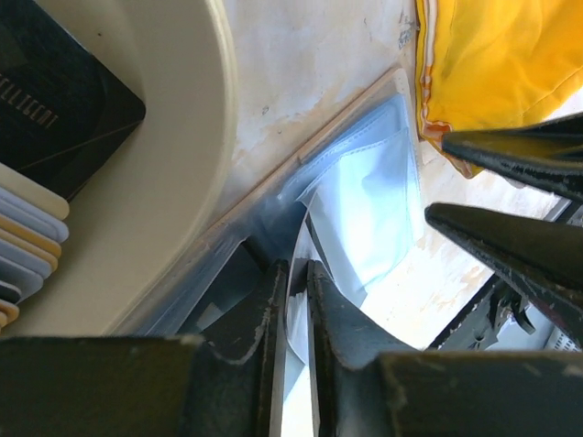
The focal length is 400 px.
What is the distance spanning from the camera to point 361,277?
7.54 inches

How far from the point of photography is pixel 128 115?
3.34 inches

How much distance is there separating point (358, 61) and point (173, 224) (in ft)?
0.33

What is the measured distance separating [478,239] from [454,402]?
0.413 ft

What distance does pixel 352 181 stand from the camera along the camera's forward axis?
0.16 meters

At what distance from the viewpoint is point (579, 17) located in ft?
0.65

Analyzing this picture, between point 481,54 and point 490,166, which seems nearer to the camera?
point 490,166

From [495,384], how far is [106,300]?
64 mm

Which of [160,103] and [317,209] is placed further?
[317,209]

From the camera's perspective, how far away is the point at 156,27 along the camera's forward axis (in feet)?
0.24

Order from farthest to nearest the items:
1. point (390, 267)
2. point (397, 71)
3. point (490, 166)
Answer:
point (390, 267), point (397, 71), point (490, 166)

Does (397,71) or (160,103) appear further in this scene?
(397,71)

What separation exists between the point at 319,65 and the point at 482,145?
64 mm

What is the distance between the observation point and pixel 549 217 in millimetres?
410

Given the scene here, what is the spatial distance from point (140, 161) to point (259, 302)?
45 mm

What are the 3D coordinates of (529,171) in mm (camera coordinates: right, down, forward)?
(76, -15, 125)

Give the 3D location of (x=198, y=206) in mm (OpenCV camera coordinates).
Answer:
(-16, -2, 70)

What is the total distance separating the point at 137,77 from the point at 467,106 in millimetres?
148

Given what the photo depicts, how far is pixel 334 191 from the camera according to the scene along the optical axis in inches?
6.04

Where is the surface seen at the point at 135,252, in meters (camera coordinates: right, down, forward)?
(-0.029, 0.006, 0.074)

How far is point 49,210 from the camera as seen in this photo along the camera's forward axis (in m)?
0.07

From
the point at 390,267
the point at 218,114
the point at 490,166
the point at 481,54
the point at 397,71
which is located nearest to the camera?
the point at 218,114

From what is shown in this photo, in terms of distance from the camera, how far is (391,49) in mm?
149
